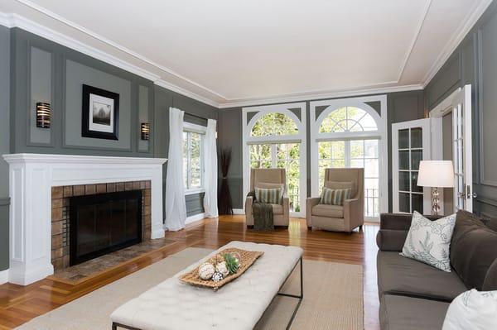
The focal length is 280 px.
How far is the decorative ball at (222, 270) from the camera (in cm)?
182.6
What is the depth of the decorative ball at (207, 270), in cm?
177.6
